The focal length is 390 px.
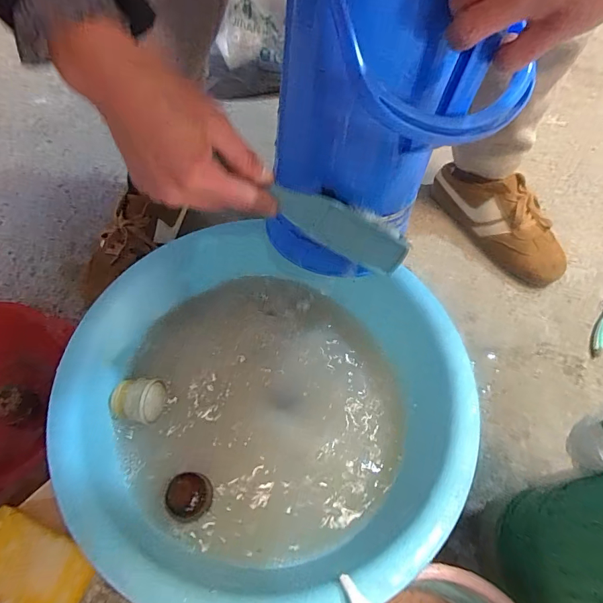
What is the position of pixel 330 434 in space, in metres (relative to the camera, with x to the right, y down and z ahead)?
(0.029, 0.136, 0.393)

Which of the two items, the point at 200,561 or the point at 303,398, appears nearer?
the point at 200,561

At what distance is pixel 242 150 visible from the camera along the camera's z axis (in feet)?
0.894

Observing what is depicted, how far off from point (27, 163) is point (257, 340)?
579 millimetres

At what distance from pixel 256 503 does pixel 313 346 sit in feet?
0.565

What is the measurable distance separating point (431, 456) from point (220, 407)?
0.212m

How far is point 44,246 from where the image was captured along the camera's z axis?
0.587 metres

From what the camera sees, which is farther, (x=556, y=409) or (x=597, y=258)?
(x=597, y=258)

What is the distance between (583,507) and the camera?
0.298 m

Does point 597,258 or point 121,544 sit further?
point 597,258

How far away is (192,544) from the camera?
1.097 ft

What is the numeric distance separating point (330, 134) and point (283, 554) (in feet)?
1.219

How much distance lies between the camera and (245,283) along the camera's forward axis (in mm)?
468

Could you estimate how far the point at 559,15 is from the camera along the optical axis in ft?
0.660

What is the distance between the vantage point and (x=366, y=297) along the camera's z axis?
0.454 metres

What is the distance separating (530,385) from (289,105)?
445 mm

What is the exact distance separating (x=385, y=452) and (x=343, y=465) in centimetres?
4.9

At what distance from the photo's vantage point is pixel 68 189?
0.653 meters

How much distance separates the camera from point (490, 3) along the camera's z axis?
7.94 inches

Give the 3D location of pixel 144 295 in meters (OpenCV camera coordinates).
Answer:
(-0.167, -0.006, 0.411)

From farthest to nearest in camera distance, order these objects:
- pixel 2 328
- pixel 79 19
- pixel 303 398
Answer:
pixel 2 328 → pixel 303 398 → pixel 79 19

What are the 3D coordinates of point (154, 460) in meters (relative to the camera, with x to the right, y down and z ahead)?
(-0.140, 0.152, 0.367)

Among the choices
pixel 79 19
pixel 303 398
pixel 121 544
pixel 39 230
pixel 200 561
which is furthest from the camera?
pixel 39 230
